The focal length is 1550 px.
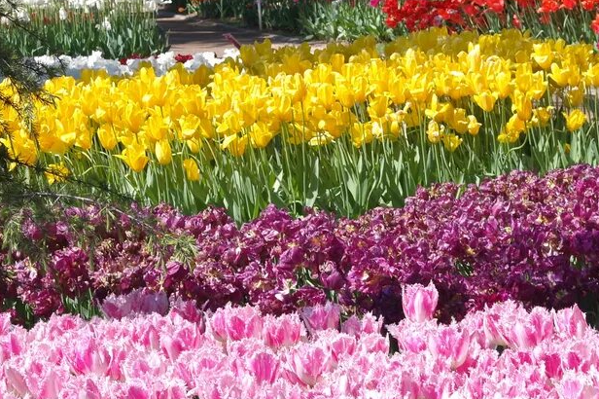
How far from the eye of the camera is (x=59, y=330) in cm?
337

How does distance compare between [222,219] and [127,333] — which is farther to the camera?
[222,219]

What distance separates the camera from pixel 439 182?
623cm

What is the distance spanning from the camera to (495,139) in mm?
6662

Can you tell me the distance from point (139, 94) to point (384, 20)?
762cm

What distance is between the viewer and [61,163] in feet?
21.2

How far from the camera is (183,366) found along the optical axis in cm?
277

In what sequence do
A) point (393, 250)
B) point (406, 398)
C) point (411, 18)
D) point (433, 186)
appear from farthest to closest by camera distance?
1. point (411, 18)
2. point (433, 186)
3. point (393, 250)
4. point (406, 398)

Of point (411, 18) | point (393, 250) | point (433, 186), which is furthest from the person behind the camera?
point (411, 18)

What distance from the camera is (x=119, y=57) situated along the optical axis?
1254cm

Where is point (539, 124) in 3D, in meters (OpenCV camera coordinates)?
(1.03, -0.32, 6.62)

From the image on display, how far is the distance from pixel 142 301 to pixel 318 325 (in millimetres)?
695

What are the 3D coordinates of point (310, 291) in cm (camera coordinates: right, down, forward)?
(3, 27, 453)

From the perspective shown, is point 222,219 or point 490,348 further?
point 222,219

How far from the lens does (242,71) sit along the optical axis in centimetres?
735

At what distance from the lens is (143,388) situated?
2542 mm

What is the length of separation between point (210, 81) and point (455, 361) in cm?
450

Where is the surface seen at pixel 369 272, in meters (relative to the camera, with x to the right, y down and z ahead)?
(0.20, 0.21, 4.53)

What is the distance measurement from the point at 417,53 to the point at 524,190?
174 cm

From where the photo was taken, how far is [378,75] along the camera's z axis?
251 inches

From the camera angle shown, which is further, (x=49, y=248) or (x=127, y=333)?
(x=49, y=248)

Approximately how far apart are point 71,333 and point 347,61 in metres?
4.69

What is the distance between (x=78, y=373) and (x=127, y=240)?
2114 mm
